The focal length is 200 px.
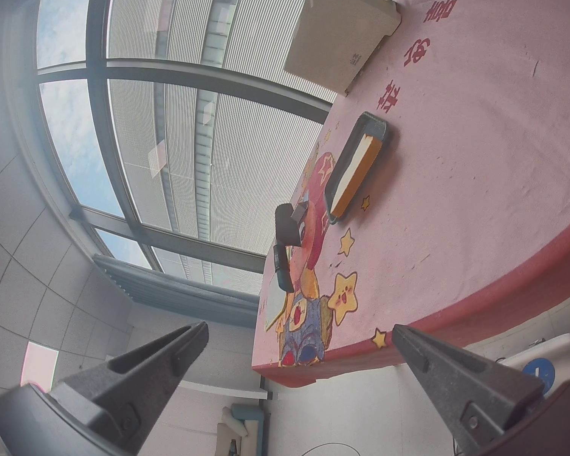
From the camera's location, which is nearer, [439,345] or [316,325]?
[439,345]

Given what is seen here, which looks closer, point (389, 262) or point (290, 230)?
point (389, 262)

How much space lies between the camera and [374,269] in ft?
0.583

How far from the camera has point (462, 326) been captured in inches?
3.48

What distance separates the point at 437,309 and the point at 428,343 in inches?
2.02

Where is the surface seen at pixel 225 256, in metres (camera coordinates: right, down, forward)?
(-0.533, 0.256, 1.738)

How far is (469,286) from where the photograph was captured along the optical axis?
0.270 ft

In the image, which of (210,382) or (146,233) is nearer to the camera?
(146,233)

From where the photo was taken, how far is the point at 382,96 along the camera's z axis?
0.228m

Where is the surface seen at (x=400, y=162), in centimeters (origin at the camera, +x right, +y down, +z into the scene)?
(11.4, -6.7, 17.3)

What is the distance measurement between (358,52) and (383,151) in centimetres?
25.4

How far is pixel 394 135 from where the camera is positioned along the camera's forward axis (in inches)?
7.46

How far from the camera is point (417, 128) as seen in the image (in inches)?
6.00

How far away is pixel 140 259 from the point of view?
2005 mm

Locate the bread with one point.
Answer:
[356,171]

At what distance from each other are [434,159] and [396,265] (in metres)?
0.095

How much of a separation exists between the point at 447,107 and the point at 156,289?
2.855 metres

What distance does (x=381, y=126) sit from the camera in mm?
198
